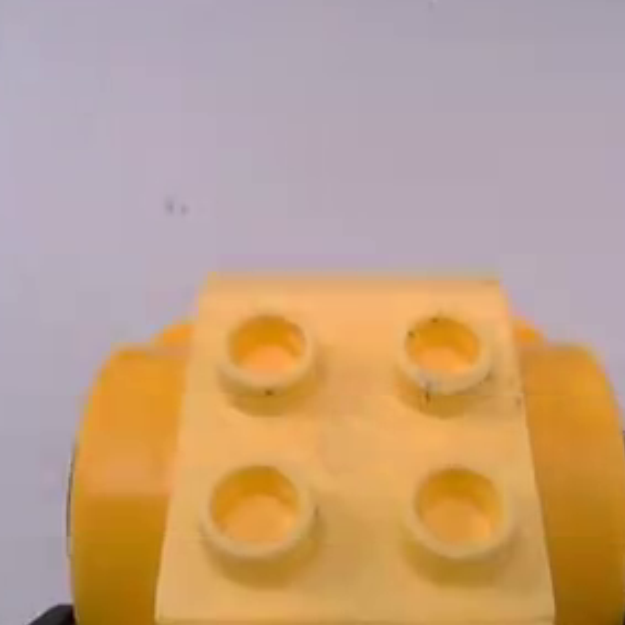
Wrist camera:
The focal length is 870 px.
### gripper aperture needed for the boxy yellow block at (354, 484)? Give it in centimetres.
2.9 cm

